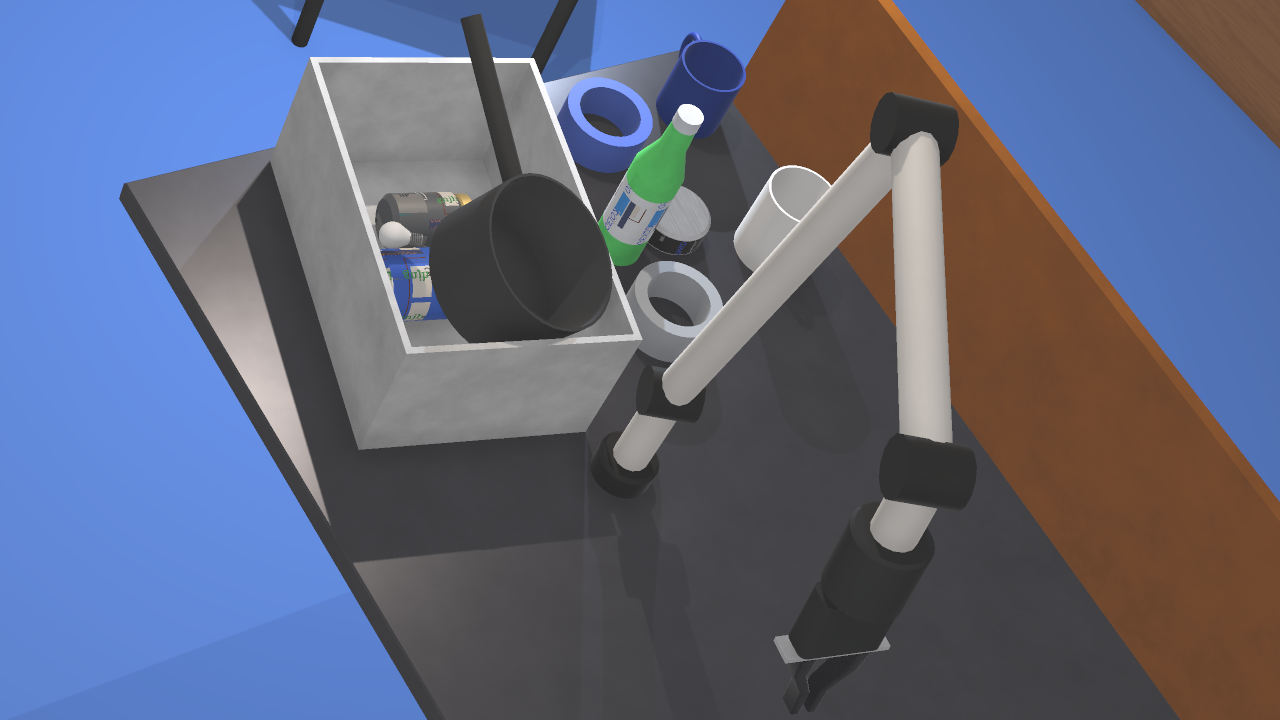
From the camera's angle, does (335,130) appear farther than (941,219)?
Yes

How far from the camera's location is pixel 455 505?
7.958 ft

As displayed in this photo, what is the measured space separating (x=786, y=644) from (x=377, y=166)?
95.7 cm

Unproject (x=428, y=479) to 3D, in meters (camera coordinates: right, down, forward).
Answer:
(-0.217, 0.122, 2.432)

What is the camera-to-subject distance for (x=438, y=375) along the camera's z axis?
2350mm

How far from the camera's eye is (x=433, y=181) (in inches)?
105.20

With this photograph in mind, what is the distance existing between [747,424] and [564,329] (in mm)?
340

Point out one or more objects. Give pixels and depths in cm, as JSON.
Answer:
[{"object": "bottle", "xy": [648, 188], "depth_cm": 260.4}, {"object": "can", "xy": [682, 224], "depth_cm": 273.1}]

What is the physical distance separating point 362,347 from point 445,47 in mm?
1751

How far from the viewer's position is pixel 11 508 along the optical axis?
10.619ft

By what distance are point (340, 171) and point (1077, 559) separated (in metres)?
1.050

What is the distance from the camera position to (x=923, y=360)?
6.004 feet

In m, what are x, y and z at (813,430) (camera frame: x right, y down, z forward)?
(0.195, 0.079, 2.667)

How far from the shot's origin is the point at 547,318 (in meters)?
2.501

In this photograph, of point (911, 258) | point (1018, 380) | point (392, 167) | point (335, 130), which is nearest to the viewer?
point (911, 258)

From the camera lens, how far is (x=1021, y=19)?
15.449 feet

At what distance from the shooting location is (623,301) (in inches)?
96.10

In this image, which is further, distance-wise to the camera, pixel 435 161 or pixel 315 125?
pixel 435 161
